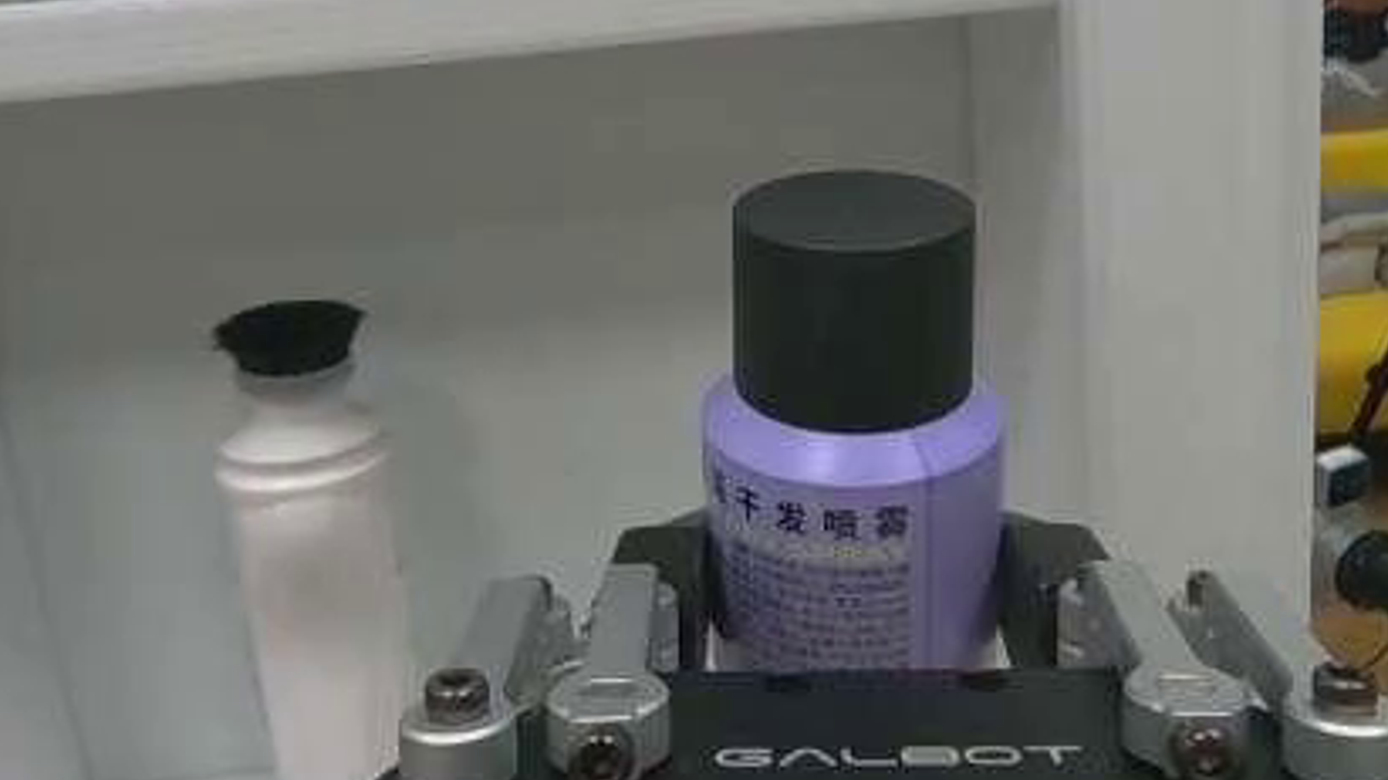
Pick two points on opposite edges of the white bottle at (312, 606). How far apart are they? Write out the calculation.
Actual span ≈ 3.5 cm
Edges: (249, 615), (406, 595)
Span in pixels = √((406 - 249)² + (615 - 595)²) = 158 px
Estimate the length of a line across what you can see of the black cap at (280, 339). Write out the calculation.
Actual span ≈ 2.9 cm
Edges: (217, 339), (352, 339)
Span in pixels = 352 - 217 = 135 px
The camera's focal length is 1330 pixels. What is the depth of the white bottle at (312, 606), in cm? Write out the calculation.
Distance from the camera = focal length × actual span / span in pixels = 1330 × 3.5 / 158 = 29.5 cm
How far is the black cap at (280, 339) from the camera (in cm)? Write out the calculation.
Distance from the camera = focal length × actual span / span in pixels = 1330 × 2.9 / 135 = 28.6 cm
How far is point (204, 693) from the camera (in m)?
0.371
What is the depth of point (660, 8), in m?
0.255
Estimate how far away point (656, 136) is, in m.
0.350
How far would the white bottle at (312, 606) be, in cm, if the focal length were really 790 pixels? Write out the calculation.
Distance from the camera = focal length × actual span / span in pixels = 790 × 3.5 / 158 = 17.5 cm
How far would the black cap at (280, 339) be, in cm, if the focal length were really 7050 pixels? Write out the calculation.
Distance from the camera = focal length × actual span / span in pixels = 7050 × 2.9 / 135 = 151.4 cm
